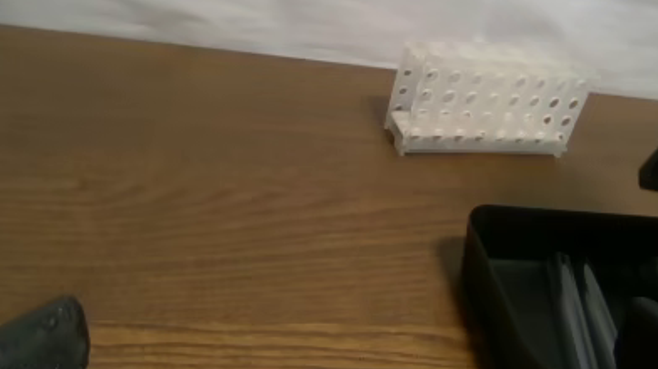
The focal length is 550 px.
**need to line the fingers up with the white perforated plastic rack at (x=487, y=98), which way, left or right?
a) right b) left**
a) right

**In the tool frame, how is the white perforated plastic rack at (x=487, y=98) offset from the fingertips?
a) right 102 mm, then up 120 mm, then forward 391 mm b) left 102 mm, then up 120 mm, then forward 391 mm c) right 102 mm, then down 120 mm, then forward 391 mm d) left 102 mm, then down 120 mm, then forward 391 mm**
c) right 102 mm, then down 120 mm, then forward 391 mm

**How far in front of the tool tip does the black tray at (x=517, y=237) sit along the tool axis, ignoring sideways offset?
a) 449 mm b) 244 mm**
b) 244 mm

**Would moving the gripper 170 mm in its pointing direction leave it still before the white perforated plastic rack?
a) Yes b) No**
a) Yes

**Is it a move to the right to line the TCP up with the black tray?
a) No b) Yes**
b) Yes

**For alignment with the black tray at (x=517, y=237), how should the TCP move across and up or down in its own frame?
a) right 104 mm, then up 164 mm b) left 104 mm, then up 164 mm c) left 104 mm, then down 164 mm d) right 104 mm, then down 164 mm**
d) right 104 mm, then down 164 mm

